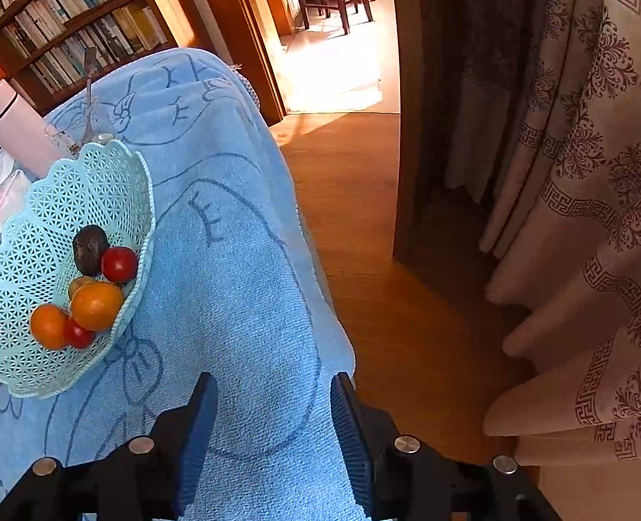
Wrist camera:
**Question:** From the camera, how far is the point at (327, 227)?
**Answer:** The camera sees the point at (327, 227) at a depth of 107 centimetres.

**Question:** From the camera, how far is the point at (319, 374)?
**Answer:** The camera sees the point at (319, 374) at a depth of 16 centimetres.

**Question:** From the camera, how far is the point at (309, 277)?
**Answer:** The camera sees the point at (309, 277) at a depth of 20 centimetres.

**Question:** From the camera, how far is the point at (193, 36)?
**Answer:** The camera sees the point at (193, 36) at a depth of 95 centimetres.

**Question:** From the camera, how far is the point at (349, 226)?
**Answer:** The camera sees the point at (349, 226) at a depth of 106 centimetres.

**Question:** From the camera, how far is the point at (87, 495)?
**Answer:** The camera sees the point at (87, 495) at a depth of 5 centimetres.

